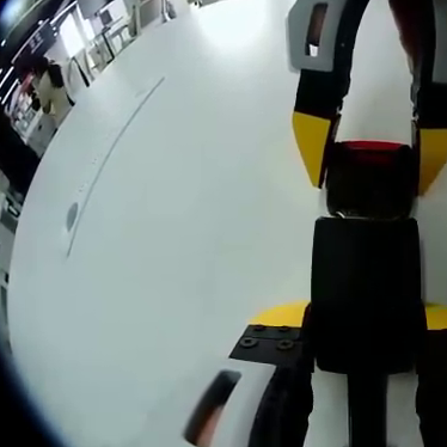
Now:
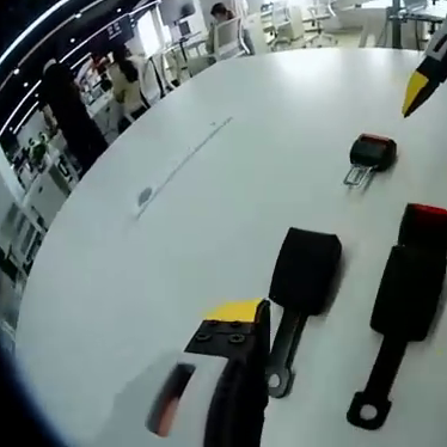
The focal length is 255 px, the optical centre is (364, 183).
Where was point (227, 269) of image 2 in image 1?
[211, 323]
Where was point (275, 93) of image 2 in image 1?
[215, 39]
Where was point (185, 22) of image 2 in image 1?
[106, 10]
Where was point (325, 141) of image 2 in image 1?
hidden
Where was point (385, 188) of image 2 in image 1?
hidden
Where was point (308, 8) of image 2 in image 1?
out of view
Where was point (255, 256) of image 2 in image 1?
[250, 289]
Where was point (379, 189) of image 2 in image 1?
hidden
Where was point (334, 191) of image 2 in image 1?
hidden
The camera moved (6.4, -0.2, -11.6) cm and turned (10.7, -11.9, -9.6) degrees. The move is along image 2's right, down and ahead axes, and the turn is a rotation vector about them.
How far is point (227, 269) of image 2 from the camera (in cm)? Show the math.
Match in image 1: (211, 323)
Lens distortion: too large to triangulate
Depth by eye ~ 23.1 cm
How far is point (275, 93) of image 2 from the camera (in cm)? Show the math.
Match in image 1: (215, 39)
Lens distortion: too large to triangulate
Depth by eye ~ 51.0 cm
